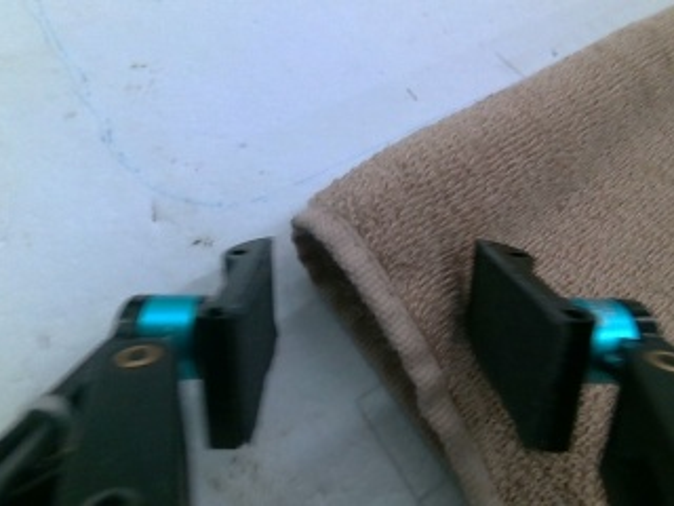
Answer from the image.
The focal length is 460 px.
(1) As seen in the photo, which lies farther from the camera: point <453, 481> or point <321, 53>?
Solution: Point <321, 53>
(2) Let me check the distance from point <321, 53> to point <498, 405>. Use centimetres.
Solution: 12.2 centimeters
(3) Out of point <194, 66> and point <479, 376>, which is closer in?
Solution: Point <479, 376>
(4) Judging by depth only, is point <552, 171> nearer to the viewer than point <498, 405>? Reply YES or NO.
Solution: NO
